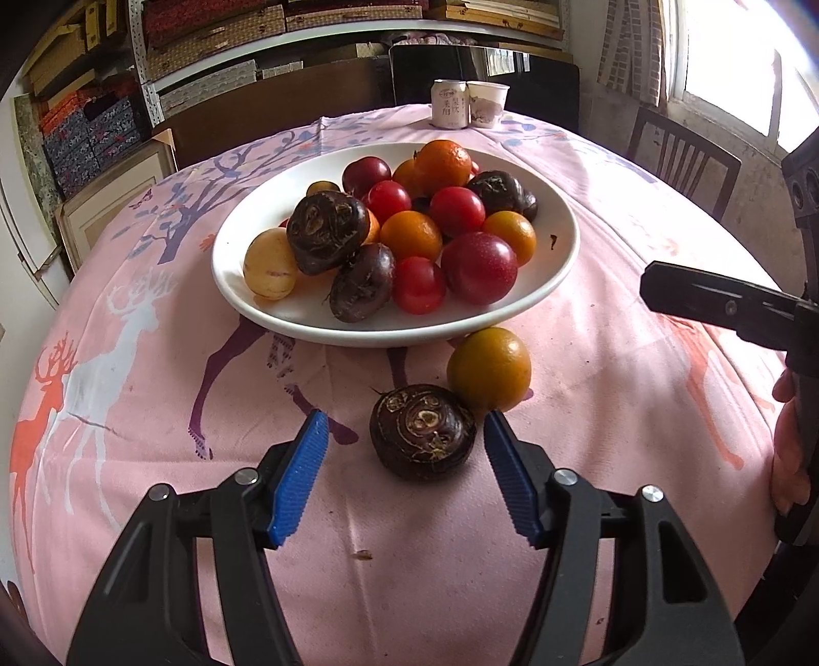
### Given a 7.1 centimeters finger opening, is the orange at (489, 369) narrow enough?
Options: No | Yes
Yes

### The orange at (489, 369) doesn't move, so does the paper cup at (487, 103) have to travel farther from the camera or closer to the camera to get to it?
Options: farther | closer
closer

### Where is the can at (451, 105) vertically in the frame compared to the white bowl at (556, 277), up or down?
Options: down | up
up

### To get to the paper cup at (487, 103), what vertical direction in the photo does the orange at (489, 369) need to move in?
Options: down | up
up

